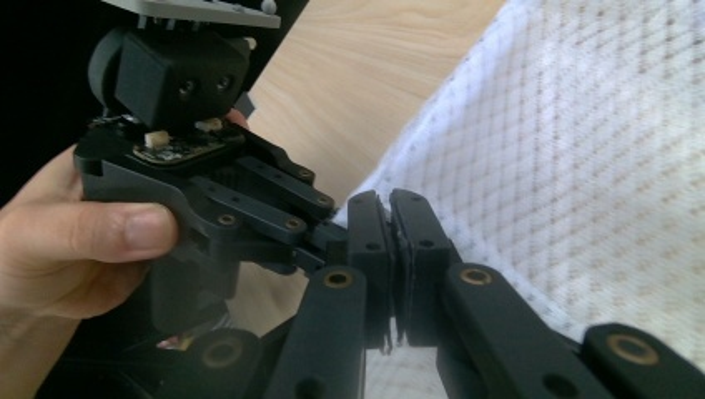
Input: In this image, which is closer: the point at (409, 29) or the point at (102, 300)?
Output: the point at (102, 300)
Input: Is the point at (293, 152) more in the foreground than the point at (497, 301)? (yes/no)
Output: no
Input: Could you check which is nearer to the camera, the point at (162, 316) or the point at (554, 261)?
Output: the point at (554, 261)
